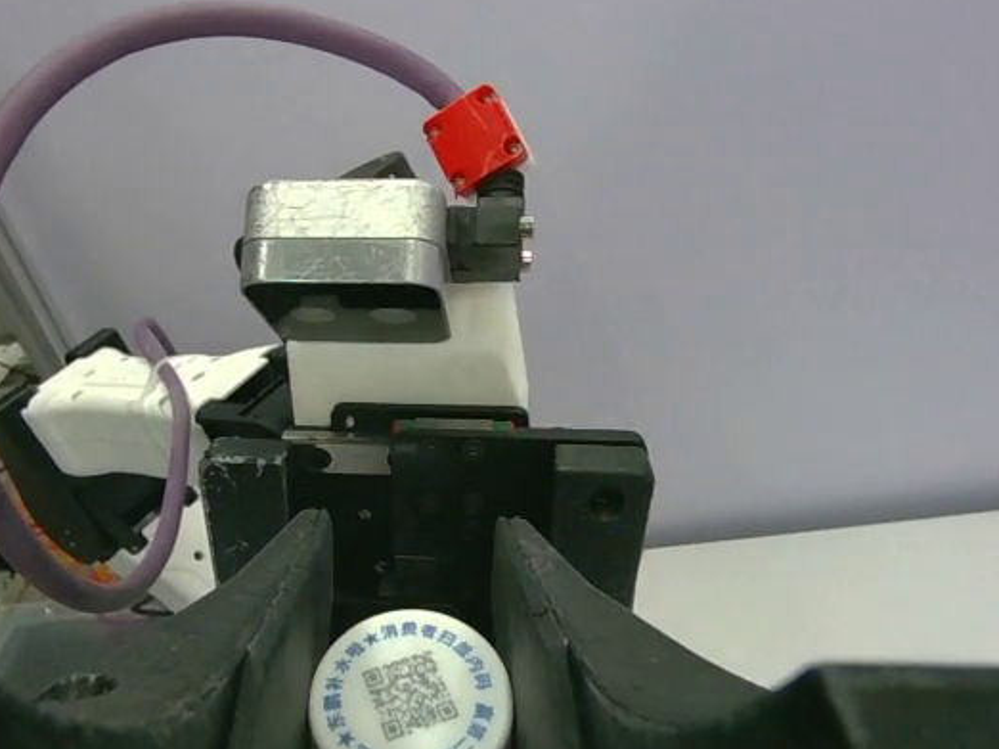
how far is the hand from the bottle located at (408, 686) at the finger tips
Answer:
43 mm
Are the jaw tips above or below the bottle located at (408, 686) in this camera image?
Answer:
above
